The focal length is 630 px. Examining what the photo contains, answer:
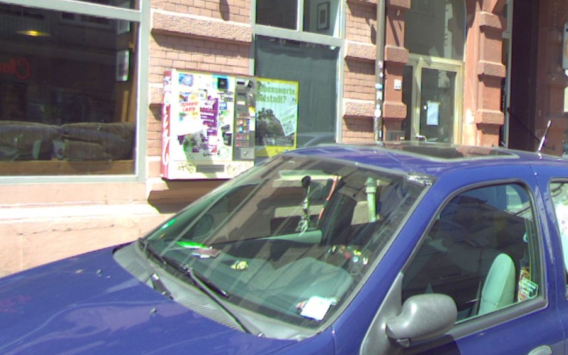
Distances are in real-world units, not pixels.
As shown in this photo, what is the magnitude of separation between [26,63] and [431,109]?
6.68 meters

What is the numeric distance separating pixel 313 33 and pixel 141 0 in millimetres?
2029

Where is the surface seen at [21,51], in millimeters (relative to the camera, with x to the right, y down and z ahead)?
(-4247, -1992, 10820)

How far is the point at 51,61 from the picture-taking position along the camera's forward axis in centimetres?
1004

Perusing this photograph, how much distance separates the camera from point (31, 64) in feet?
35.8

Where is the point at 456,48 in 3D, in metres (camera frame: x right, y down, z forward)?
(2.53, -1.82, 8.85)

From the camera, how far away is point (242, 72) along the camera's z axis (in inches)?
269

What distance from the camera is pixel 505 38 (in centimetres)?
1020

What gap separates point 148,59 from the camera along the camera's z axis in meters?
6.25

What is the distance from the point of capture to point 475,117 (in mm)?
8694

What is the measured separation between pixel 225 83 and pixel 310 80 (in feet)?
4.28

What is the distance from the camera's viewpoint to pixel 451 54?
9.17 metres

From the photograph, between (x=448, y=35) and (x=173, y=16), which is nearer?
(x=173, y=16)

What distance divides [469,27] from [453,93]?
94cm

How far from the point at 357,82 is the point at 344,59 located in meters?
0.34

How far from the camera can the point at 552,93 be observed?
977cm

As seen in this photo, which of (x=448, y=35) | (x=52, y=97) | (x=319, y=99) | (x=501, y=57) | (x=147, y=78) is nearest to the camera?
(x=147, y=78)

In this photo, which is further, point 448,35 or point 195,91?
point 448,35

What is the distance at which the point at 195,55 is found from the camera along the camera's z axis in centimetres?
651

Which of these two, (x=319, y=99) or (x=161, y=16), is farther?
(x=319, y=99)

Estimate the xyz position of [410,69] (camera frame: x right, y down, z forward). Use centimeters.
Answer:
(208, -170, 1003)

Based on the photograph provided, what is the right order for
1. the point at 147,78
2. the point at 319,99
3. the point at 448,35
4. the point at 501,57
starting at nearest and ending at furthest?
1. the point at 147,78
2. the point at 319,99
3. the point at 448,35
4. the point at 501,57

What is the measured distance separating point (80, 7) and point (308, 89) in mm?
2618
